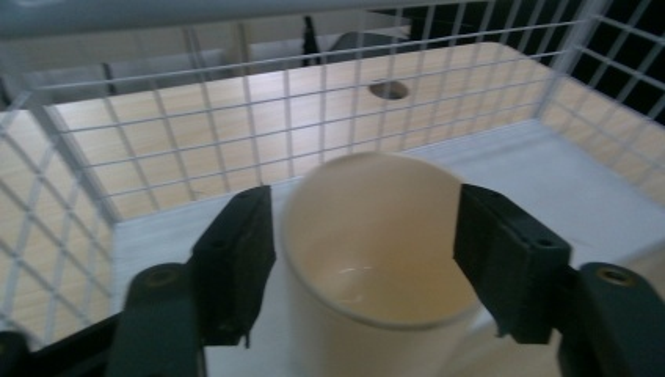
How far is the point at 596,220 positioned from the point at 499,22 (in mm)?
567

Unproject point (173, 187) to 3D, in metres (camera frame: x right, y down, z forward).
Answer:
(-0.129, -0.001, 0.275)

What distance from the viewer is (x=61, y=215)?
0.253 meters

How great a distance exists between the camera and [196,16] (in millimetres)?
149

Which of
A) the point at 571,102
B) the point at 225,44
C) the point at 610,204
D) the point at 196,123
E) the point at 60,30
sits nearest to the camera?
the point at 60,30

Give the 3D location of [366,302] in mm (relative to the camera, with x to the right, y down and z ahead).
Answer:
(18, 61, 185)

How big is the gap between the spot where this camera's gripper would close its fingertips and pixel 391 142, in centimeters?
22.5

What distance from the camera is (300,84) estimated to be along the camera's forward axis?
0.411 metres

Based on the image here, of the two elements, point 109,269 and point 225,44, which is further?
point 225,44

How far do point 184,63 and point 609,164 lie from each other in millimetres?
1709

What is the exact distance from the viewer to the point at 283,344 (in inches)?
7.12

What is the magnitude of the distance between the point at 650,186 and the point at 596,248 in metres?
0.133

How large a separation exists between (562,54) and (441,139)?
139 millimetres

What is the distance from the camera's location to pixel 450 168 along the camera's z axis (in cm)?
28.7

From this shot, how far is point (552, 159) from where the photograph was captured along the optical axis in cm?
30.4

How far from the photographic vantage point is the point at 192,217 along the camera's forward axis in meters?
0.238

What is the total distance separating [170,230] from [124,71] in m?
1.647

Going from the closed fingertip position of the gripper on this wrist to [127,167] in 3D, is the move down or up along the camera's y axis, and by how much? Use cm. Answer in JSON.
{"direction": "up", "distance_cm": 2.6}

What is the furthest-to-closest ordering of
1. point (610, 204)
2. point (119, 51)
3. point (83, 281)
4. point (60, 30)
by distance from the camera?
1. point (119, 51)
2. point (610, 204)
3. point (83, 281)
4. point (60, 30)

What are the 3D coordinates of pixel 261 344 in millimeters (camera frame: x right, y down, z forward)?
(-38, 83, 180)

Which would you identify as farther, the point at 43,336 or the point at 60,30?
the point at 43,336

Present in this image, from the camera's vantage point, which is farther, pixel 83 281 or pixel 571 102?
pixel 571 102

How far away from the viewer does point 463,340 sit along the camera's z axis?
0.202 meters

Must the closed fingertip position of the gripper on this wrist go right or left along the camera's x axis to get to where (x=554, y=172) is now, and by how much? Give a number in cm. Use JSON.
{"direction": "right", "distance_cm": 18.2}

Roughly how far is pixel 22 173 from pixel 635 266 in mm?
485

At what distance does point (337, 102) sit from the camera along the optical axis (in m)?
0.383

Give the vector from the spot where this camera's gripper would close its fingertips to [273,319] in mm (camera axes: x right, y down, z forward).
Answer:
(-43, 66, 77)
